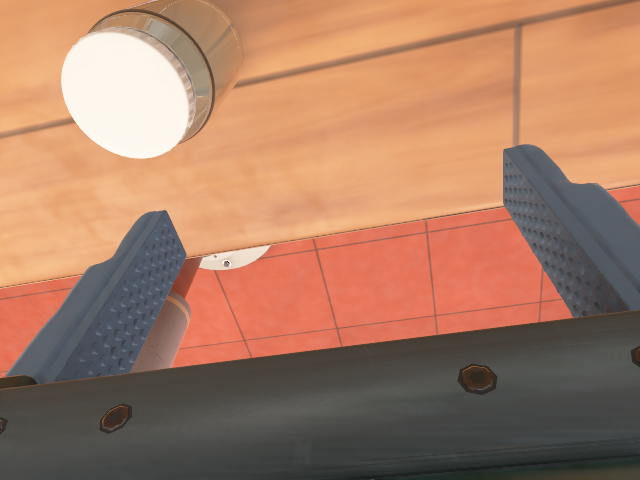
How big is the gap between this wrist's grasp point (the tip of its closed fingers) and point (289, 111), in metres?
0.178

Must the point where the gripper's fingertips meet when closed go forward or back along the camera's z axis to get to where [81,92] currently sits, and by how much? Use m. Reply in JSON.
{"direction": "forward", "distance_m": 0.046}

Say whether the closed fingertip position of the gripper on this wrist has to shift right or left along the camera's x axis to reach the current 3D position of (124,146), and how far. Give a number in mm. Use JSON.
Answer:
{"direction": "left", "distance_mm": 95}

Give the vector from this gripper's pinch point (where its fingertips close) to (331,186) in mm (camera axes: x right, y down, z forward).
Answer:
(5, -29, 189)

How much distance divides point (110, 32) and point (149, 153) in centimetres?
5.3

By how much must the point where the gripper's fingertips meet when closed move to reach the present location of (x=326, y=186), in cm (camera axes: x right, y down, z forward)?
(0.1, -2.9, 18.9)

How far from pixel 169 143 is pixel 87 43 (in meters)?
0.050

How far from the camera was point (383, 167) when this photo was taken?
0.331m

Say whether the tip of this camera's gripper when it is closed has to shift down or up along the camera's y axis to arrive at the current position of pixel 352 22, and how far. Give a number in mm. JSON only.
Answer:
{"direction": "up", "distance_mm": 123}

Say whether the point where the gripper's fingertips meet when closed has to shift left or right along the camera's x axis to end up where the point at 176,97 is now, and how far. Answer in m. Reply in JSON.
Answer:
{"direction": "left", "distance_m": 0.067}

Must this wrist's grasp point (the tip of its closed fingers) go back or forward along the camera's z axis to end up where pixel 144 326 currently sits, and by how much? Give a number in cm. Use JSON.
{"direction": "back", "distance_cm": 2.2}

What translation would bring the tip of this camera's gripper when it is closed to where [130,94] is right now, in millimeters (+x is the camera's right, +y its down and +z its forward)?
(-87, -52, 46)

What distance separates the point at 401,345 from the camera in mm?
65

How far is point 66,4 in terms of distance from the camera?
0.916ft

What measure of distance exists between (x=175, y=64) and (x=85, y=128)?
0.054 m

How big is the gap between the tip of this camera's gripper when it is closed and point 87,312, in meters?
0.079

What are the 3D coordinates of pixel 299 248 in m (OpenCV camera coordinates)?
(-0.060, 0.025, 1.320)

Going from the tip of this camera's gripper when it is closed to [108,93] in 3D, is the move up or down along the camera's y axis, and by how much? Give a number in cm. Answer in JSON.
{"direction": "up", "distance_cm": 5.3}

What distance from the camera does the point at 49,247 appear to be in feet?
1.253

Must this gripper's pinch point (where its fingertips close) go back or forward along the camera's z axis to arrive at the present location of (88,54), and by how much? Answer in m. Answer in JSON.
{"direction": "forward", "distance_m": 0.037}
